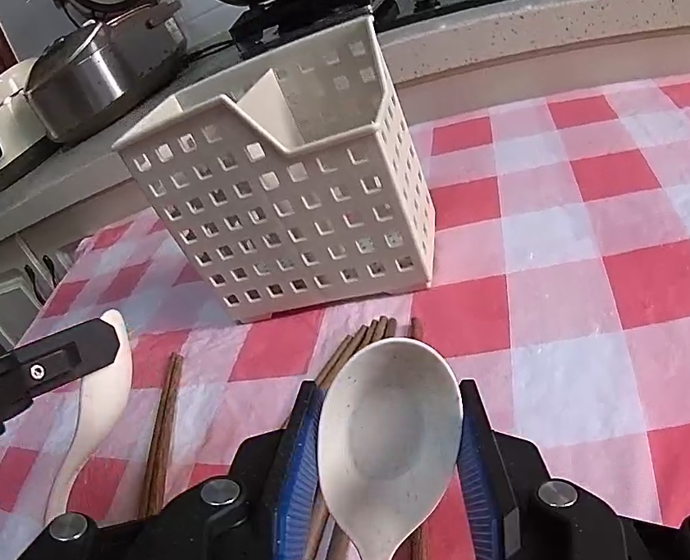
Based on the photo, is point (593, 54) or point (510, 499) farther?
point (593, 54)

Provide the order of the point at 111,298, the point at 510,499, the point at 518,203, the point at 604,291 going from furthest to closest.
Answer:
the point at 111,298 → the point at 518,203 → the point at 604,291 → the point at 510,499

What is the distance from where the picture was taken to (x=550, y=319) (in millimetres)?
238

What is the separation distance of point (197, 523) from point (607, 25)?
0.467 m

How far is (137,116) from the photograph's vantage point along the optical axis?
2.411 ft

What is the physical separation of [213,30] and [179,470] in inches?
40.40

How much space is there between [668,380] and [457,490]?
10.3 centimetres

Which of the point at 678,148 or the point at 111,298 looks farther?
the point at 111,298

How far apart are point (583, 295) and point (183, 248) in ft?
0.759

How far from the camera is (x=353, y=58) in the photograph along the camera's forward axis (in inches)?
11.05

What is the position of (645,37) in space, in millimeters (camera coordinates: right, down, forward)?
(272, -225, 367)

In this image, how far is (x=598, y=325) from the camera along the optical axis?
8.74 inches

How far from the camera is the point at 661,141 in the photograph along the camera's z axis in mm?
314

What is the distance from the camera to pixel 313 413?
114 millimetres

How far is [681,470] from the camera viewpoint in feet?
0.500

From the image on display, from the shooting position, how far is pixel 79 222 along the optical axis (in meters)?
0.666

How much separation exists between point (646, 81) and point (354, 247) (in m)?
0.348

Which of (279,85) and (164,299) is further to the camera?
(164,299)

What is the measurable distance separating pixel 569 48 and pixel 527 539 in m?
0.449

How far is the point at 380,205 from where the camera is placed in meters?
0.259

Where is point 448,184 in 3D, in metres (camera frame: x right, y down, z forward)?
(0.078, -0.073, 0.377)

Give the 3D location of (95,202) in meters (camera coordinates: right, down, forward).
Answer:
(-0.343, -0.104, 0.629)

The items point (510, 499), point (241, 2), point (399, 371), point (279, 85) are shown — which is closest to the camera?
point (510, 499)
